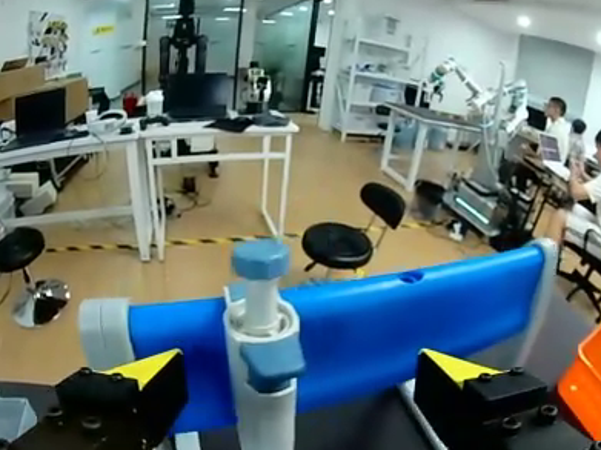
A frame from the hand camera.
Q: How far back from the lens is the pipette at [266, 420]? Write numbers in words.
A: ten centimetres
Q: What distance separates the spot at [46, 140] from the camera? Write numbers in words.
A: one hundred twenty-four centimetres
Q: Where along the depth axis is the spot at [408, 158], counting from the camera? Write numbers in words.
A: three hundred eighty-six centimetres
Q: From the camera, how far is the spot at [46, 129]? Write numbers in words.
A: one hundred thirty-five centimetres
Q: What's the distance to the spot at [223, 220] from the camera position? Write numbers in words.
A: two hundred twenty-two centimetres
Q: camera to the spot at [481, 228] distance pls
Write numbers in words.
A: two hundred twenty-seven centimetres
Q: is the spot at [337, 407] further away than 16 centimetres from cam
A: yes
Q: At what distance from the camera does the spot at [48, 321] appear? Write numbers in words.
A: one hundred twenty centimetres
